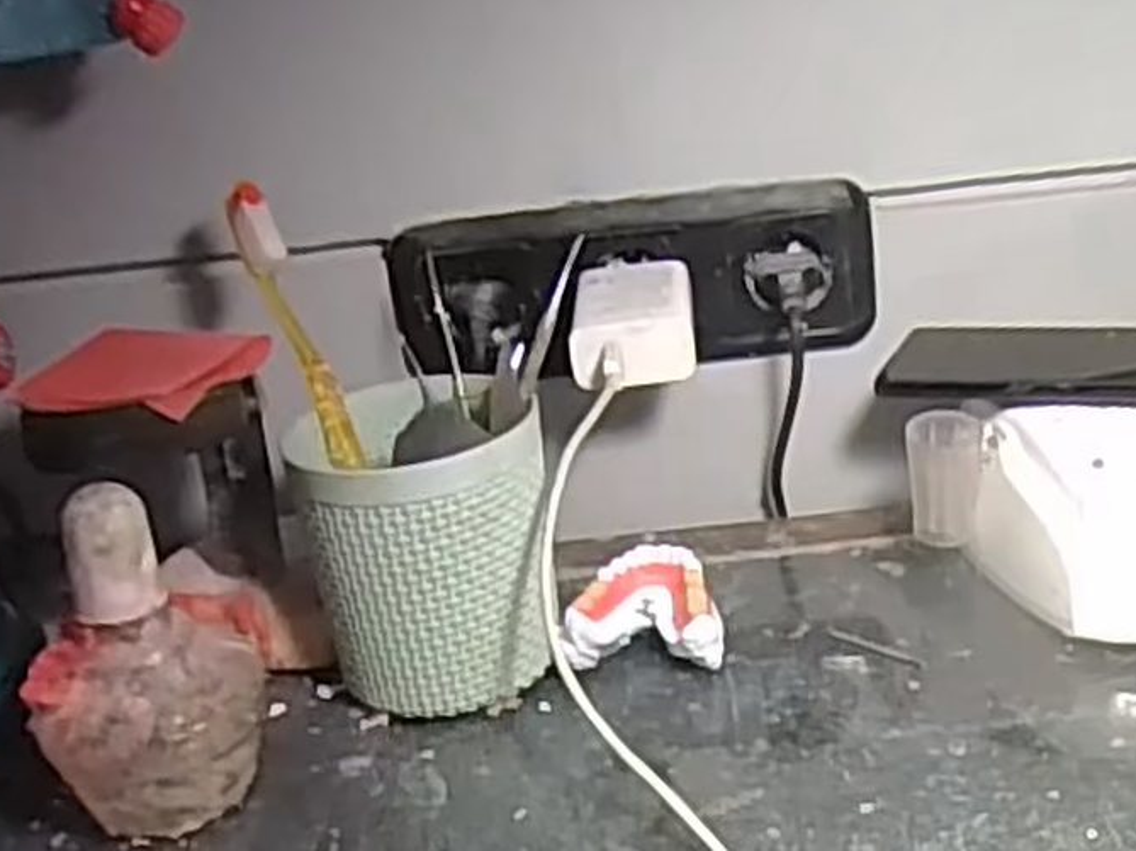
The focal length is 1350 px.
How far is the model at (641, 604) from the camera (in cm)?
54.4
